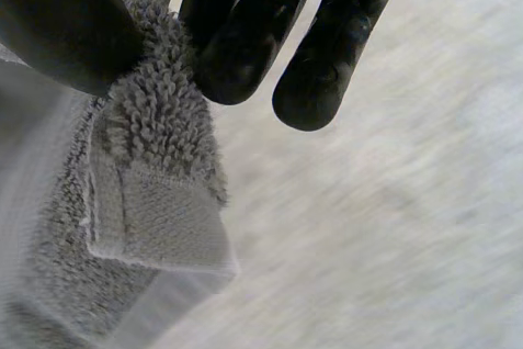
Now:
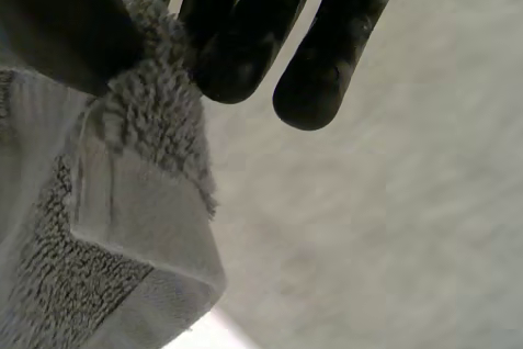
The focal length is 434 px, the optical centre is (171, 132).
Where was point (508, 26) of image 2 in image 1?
[461, 244]
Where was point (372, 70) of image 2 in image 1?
[321, 276]
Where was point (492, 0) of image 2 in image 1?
[443, 213]
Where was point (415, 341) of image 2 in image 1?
out of view
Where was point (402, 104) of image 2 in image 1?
[356, 321]
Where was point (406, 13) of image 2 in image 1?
[356, 216]
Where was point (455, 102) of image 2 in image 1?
[414, 326]
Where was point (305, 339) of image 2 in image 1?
out of view
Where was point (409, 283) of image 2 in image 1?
out of view
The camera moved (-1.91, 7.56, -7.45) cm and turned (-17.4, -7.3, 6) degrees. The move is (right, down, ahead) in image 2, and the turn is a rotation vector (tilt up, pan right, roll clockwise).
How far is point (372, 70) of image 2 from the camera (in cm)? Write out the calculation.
In image 1: (321, 276)
Lens distortion: small
Without the rotation = (321, 276) rotated by (17.4, 7.3, -6) degrees = (385, 124)
Parallax in y = 124 - 70 = 54 px
Pixels from centre = 124 - 132 = -8 px
Depth = (focal length * move down - pixels from centre * move ahead) / parallax = (434 * 7.56 - (-8) * (-7.45)) / 54 = (3281.04 - 59.6) / 54 = 3221.44 / 54 = 59.7 cm
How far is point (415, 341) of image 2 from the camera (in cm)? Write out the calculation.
In image 1: out of view, so can't triangulate
Depth by eye ~ 58.1 cm
